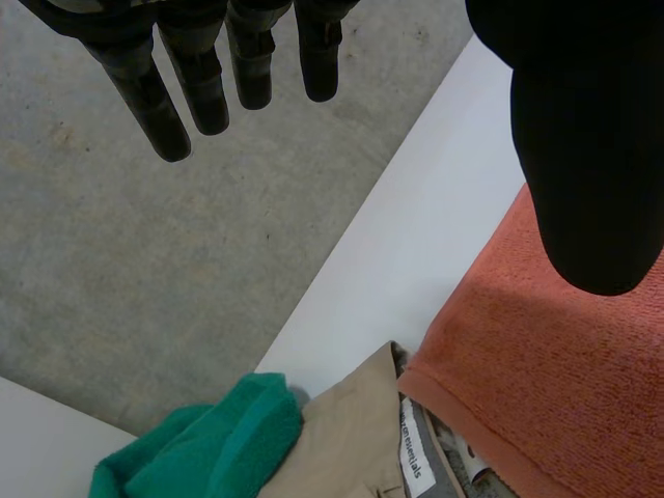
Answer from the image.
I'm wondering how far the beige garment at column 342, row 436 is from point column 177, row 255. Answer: approx 418 mm
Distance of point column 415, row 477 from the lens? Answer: Looks like 211 mm.
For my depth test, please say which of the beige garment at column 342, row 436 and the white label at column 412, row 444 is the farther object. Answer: The beige garment is deeper.
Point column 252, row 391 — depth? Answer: The depth is 458 mm.
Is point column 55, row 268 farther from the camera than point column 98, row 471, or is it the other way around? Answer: Looks like point column 55, row 268.
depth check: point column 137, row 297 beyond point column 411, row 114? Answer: No.
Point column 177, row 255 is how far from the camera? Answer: I'd estimate 603 mm.
